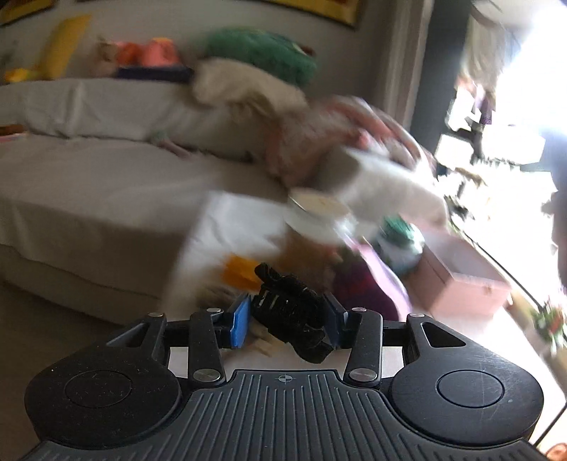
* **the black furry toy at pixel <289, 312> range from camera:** 13 cm.
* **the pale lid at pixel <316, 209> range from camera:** 27 cm.
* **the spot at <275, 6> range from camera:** 91 cm.
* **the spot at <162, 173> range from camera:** 66 cm.
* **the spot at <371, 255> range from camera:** 25 cm.
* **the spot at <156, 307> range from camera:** 58 cm.
